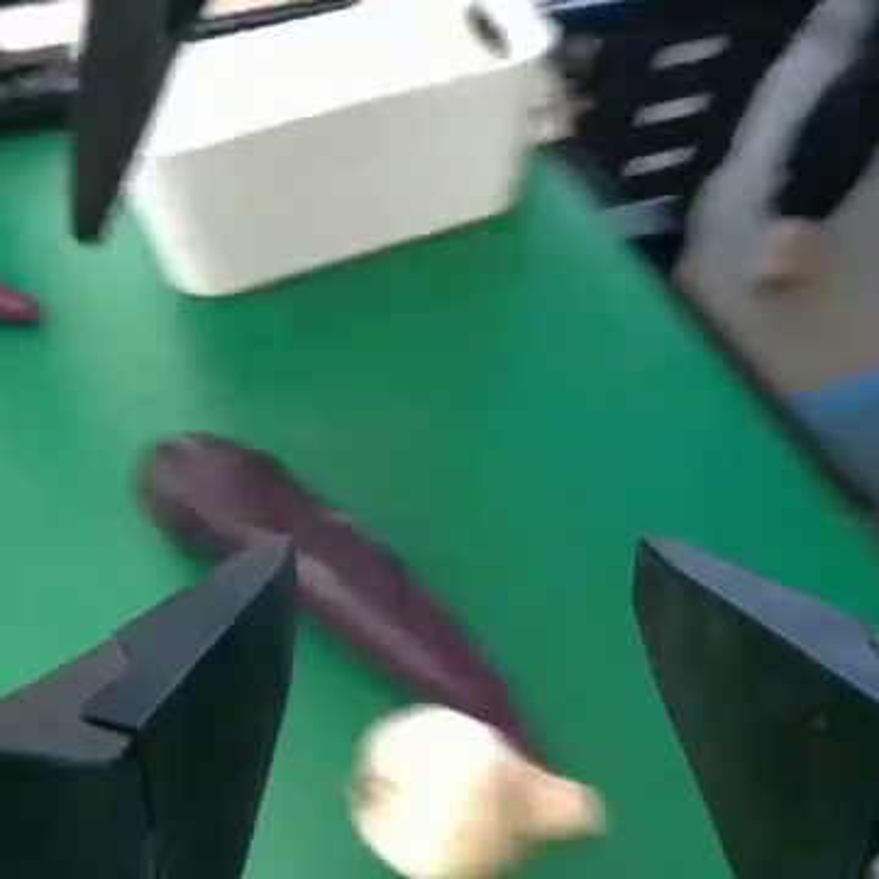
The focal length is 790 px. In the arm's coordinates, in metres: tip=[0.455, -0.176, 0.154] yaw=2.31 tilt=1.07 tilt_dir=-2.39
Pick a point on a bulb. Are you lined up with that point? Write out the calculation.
Bulb: pixel (465, 787)
Where the gripper would land if lowered vertically: (448, 821)
Offset right in the picture: about 0.005 m
Offset up in the picture: about 0.008 m
Picture right, in the arm's axes = (cos(yaw), sin(yaw)) = (cos(2.31), sin(2.31)) = (-0.674, 0.739)
Picture up, in the arm's axes = (-sin(yaw), cos(yaw)) = (-0.739, -0.674)
Move = offset right * picture right + offset up * picture up = 0.005 * (-0.674, 0.739) + 0.008 * (-0.739, -0.674) = (-0.009, -0.002) m
Goal = tip + move = (0.455, -0.176) + (-0.009, -0.002) = (0.446, -0.178) m
Distance to move = sqrt((-0.009)^2 + (-0.002)^2) = 0.009 m
Lined up (within 0.02 m)? 0.009 < 0.02, so yes
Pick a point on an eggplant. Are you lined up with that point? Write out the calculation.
Eggplant: pixel (345, 582)
Where the gripper would land if lowered vertically: (448, 821)
Offset right in the picture: about -0.029 m
Offset up in the picture: about 0.071 m
Picture right, in the arm's axes = (cos(yaw), sin(yaw)) = (cos(2.31), sin(2.31)) = (-0.674, 0.739)
Picture up, in the arm's axes = (-sin(yaw), cos(yaw)) = (-0.739, -0.674)
Move = offset right * picture right + offset up * picture up = -0.029 * (-0.674, 0.739) + 0.071 * (-0.739, -0.674) = (-0.033, -0.069) m
Goal = tip + move = (0.455, -0.176) + (-0.033, -0.069) = (0.422, -0.245) m
Distance to move = sqrt((-0.033)^2 + (-0.069)^2) = 0.076 m
Lined up (within 0.02 m)? 0.076 >= 0.02, so no
